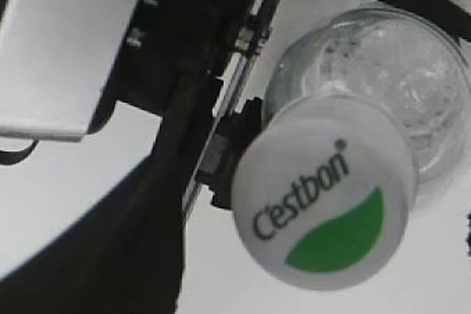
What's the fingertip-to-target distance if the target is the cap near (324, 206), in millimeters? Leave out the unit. 16
